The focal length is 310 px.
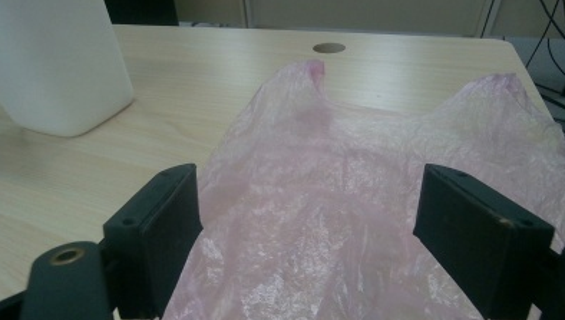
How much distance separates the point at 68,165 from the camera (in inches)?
11.03

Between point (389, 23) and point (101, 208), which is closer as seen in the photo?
point (101, 208)

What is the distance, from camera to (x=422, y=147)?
0.26m

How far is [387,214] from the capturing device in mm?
213

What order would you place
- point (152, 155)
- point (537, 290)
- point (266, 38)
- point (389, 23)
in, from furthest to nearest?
point (389, 23), point (266, 38), point (152, 155), point (537, 290)

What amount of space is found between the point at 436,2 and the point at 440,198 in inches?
64.91

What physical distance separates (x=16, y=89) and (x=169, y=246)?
318mm

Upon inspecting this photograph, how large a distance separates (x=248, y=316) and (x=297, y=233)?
60 mm

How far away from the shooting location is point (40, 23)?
25.8cm

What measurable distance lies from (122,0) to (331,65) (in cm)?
114.2

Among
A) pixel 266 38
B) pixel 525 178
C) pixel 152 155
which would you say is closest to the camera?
pixel 525 178

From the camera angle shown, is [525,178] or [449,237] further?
[525,178]

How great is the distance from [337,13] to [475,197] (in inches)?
66.75

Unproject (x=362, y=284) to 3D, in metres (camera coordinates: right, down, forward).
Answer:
(0.044, 0.070, 0.175)

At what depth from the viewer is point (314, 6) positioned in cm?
158.9

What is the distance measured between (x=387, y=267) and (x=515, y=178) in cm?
12.2

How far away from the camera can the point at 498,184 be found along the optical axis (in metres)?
0.22

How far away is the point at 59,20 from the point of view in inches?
10.63

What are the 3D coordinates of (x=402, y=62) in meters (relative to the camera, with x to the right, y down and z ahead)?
(0.161, -0.132, 0.420)

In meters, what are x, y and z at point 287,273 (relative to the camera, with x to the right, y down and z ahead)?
(0.003, 0.066, 0.183)

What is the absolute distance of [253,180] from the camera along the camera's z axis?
24.8 centimetres

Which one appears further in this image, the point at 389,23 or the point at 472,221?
the point at 389,23

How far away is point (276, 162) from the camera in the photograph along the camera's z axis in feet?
0.87
